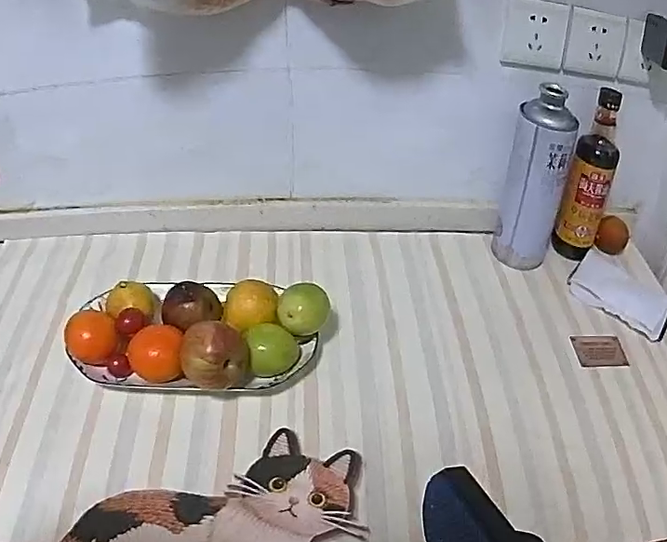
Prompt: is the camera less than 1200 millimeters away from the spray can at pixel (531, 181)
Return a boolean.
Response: true

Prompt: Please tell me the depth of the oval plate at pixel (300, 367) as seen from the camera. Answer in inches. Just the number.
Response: 23

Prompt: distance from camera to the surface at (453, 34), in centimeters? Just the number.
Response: 65

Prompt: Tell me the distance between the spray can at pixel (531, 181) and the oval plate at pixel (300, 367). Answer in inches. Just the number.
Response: 15

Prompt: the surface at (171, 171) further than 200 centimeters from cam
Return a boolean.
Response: false

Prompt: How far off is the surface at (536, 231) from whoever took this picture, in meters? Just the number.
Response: 0.73

